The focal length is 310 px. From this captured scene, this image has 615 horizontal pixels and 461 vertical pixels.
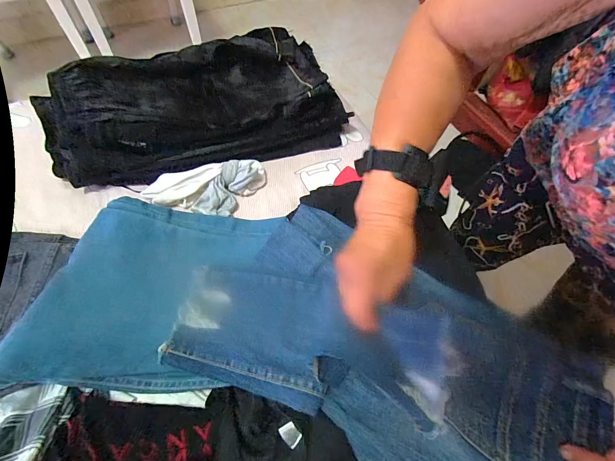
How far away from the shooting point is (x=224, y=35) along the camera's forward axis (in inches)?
63.60

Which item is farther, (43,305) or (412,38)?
(43,305)

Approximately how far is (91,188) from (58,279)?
0.200m

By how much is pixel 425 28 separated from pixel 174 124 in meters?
0.418

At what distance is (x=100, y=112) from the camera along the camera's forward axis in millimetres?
490

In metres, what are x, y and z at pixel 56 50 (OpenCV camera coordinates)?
(-1.215, -0.870, 1.497)

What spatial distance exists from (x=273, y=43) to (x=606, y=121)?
625 mm

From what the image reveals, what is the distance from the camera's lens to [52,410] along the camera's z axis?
1.042ft

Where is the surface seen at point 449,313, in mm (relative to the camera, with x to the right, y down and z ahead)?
(189, 111, 414)

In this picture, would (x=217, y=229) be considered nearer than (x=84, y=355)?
No

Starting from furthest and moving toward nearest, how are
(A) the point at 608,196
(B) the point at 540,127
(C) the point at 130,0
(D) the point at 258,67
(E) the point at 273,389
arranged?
1. (C) the point at 130,0
2. (D) the point at 258,67
3. (B) the point at 540,127
4. (E) the point at 273,389
5. (A) the point at 608,196

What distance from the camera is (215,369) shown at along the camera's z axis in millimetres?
376

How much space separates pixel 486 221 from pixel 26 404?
26.09 inches

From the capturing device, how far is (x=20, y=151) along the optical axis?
0.575 m

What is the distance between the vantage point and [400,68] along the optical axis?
0.990 ft

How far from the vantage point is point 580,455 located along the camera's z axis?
0.342 meters

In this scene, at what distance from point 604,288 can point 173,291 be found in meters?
0.588

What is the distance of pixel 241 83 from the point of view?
647 mm

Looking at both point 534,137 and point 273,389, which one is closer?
point 273,389

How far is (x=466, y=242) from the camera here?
0.566 meters

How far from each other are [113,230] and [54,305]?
0.122 m

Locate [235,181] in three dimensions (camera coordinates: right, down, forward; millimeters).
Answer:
(-123, -83, 529)

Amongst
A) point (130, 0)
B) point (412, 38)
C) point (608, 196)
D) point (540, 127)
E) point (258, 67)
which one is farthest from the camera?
point (130, 0)
